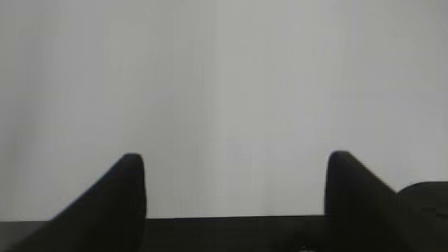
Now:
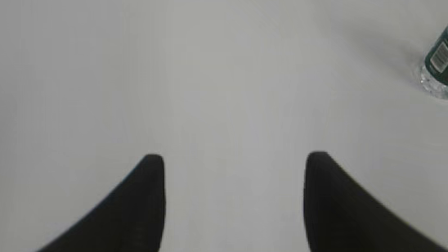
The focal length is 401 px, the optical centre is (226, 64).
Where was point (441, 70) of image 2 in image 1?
out of view
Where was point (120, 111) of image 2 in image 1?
[173, 0]
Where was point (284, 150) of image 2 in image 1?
[346, 48]
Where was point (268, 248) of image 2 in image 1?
[322, 145]
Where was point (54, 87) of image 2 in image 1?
out of view
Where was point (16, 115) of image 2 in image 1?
[71, 3]
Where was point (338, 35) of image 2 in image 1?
out of view
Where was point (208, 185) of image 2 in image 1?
[265, 82]
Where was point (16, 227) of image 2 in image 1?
[87, 115]
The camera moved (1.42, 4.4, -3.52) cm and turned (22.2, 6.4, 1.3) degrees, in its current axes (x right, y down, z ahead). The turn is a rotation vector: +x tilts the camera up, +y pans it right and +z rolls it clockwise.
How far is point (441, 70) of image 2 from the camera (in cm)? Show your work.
In image 1: out of view, so can't triangulate
Depth ≈ 45.4 cm
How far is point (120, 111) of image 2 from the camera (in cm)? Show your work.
In image 1: (173, 0)
Lens distortion: small
Corrected for the turn = (173, 0) rotated by (-22.2, -6.4, -1.3) degrees = (125, 160)
Shift in y = 160 - 111 = 49 px
Pixels from centre = 160 - 64 = 96 px
Depth = (focal length * move down - pixels from centre * move ahead) / shift = (401 * 4.4 - 96 * (-3.52)) / 49 = (1764.4 - (-337.92)) / 49 = 2102.32 / 49 = 42.9 cm
